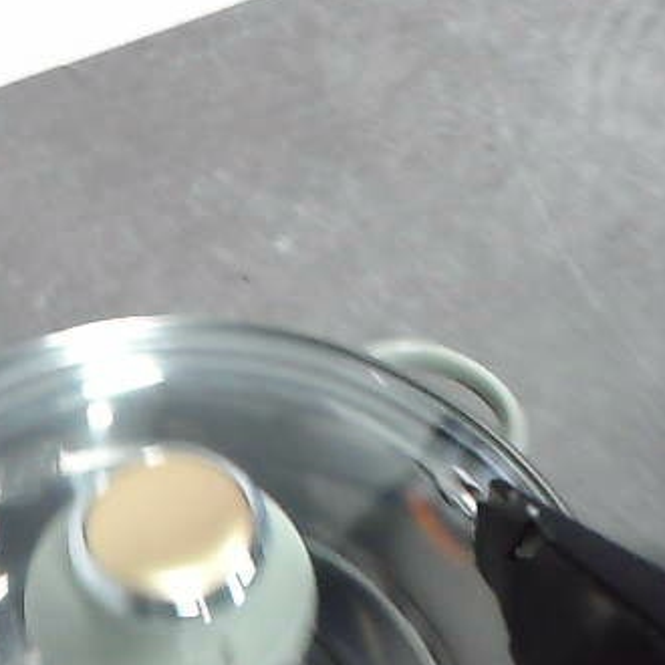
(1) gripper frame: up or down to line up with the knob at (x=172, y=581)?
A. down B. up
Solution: A. down
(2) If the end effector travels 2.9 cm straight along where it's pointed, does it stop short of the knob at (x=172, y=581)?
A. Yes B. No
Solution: A. Yes
